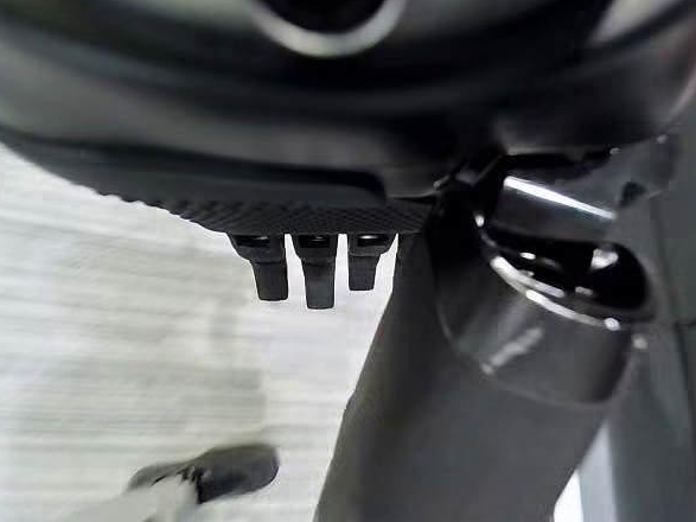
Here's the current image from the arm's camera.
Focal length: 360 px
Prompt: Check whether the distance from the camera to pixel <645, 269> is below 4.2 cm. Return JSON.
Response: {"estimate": false}

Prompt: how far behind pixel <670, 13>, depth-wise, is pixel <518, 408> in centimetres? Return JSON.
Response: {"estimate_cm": 2.8}

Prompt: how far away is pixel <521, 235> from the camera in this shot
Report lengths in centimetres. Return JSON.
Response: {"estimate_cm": 6.5}

